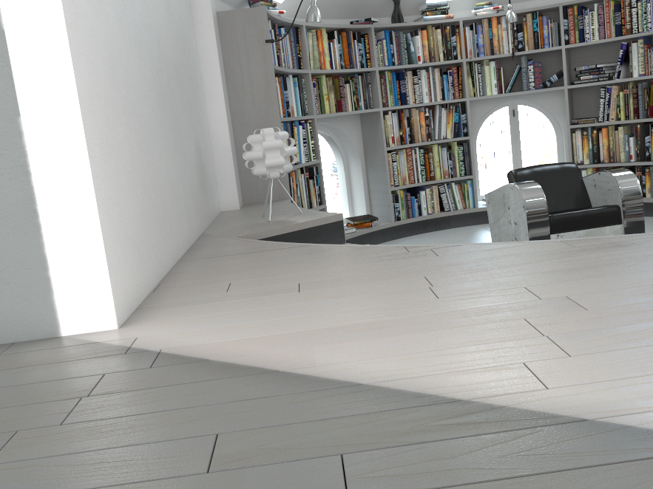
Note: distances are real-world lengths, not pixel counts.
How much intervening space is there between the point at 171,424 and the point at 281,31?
14.5 ft

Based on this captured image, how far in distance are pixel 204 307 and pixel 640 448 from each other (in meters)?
1.37

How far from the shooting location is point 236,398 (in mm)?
1317

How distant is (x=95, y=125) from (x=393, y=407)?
1.26 metres

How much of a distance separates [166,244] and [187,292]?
0.49 metres

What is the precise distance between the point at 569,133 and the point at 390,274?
15.7 ft

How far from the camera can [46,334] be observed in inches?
75.2

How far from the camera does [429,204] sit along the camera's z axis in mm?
6548

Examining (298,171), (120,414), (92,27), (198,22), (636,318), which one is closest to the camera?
(120,414)

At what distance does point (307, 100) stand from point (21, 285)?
3956mm

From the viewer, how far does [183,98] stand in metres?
3.51

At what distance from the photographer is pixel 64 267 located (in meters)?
1.88

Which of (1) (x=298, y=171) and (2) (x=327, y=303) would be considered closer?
(2) (x=327, y=303)

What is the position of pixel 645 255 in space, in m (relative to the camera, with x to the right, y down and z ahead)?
(0.99, 0.03, 2.01)

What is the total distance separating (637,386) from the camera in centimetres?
115

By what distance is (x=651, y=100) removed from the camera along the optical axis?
5.82m

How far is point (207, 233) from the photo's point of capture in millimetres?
3576

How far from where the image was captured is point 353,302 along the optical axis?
6.20ft

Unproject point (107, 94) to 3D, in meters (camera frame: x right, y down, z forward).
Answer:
(-0.70, -0.48, 2.08)

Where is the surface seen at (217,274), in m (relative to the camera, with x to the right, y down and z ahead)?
(-0.41, 0.11, 2.49)

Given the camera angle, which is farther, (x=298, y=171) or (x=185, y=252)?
(x=298, y=171)

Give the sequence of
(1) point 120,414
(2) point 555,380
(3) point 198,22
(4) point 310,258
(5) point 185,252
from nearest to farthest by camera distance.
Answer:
(2) point 555,380
(1) point 120,414
(4) point 310,258
(5) point 185,252
(3) point 198,22

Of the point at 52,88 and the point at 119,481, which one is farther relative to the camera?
the point at 52,88
